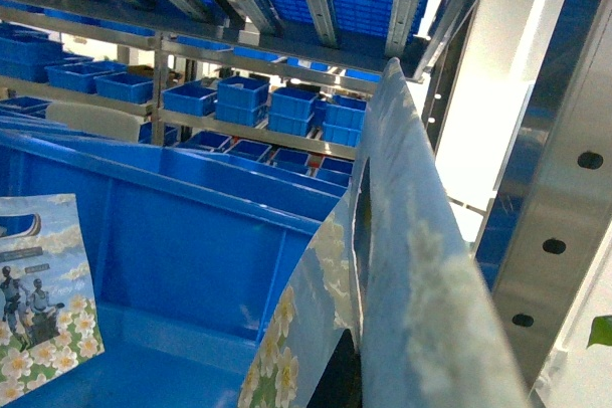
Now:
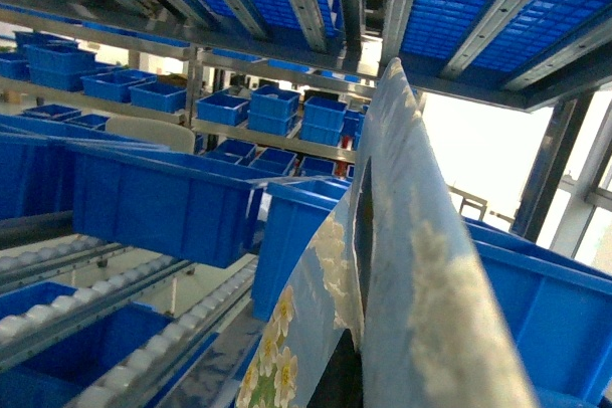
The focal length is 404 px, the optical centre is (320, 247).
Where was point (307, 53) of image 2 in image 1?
[191, 28]
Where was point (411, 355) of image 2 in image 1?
on the gripper
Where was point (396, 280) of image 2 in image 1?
on the gripper
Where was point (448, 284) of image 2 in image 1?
on the gripper
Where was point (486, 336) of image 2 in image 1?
on the gripper
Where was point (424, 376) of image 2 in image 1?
on the gripper
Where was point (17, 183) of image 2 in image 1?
out of view
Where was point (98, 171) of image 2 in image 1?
out of view
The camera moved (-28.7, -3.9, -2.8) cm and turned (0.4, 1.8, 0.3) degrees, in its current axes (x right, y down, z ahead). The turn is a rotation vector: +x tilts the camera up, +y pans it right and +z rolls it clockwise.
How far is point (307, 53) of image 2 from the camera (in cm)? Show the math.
Match in image 1: (191, 28)
Lens distortion: small
With the camera's turn undone = (191, 28) rotated by (-0.4, -1.8, -0.3) degrees = (176, 30)
Disparity in x = 176 - 307 = -131 px
Pixels from centre = 176 - 320 = -144 px
Depth = (focal length × move right - pixels from centre × move ahead) / disparity = (404 × (-28.7) - (-144) × (-2.8)) / (-131) = (-11594.8 - 403.2) / (-131) = -11998 / (-131) = 91.6 cm
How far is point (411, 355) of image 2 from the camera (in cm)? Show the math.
Match in image 1: it moves with the camera, so can't triangulate
Depth by eye ≈ 6.7 cm
